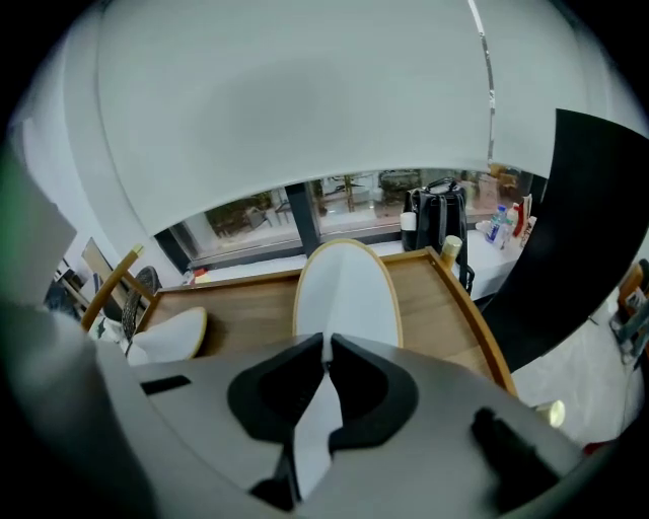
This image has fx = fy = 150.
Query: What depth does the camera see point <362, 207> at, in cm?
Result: 89.4cm
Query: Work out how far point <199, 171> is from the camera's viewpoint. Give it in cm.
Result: 42.2cm
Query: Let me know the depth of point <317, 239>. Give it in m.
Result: 0.693m
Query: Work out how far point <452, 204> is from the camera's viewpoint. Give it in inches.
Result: 17.9in
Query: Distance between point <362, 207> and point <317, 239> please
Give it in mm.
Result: 398mm
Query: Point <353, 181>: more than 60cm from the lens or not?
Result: Yes
